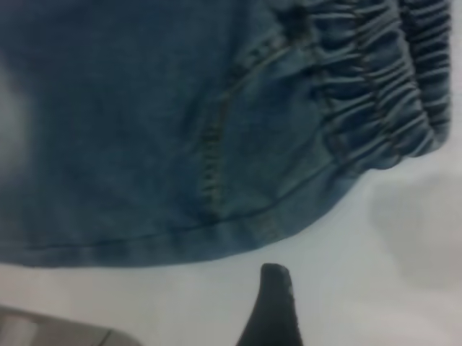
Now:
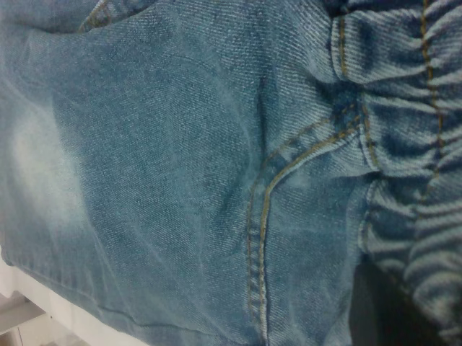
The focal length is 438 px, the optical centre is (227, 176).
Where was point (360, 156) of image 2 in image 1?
[297, 51]
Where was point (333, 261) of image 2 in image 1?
[276, 129]
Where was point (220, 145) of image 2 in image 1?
[187, 67]
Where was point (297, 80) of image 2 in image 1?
[255, 9]
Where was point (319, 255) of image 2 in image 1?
[265, 130]
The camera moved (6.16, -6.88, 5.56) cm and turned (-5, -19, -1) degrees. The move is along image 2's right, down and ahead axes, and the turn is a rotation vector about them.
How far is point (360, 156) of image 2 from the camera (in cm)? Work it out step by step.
Same point in image 1: (297, 51)
Lens distortion: small
Without the rotation = (297, 51) rotated by (5, 19, 1) degrees = (469, -7)
Parallax in y = -7 - 156 = -163 px
Pixels from centre = -7 - 176 = -183 px
Depth = (focal length * move down - pixels from centre * move ahead) / parallax = (438 * (-6.88) - (-183) * 5.56) / (-163) = (-3013.44 - (-1017.48)) / (-163) = -1995.96 / (-163) = 12.2 cm
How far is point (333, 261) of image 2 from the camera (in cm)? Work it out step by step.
Same point in image 1: (276, 129)
Lens distortion: small
Without the rotation = (276, 129) rotated by (5, 19, 1) degrees = (438, 85)
Parallax in y = 85 - 261 = -176 px
Pixels from centre = 85 - 176 = -91 px
Depth = (focal length * move down - pixels from centre * move ahead) / parallax = (438 * (-6.88) - (-91) * 5.56) / (-176) = (-3013.44 - (-505.96)) / (-176) = -2507.48 / (-176) = 14.2 cm
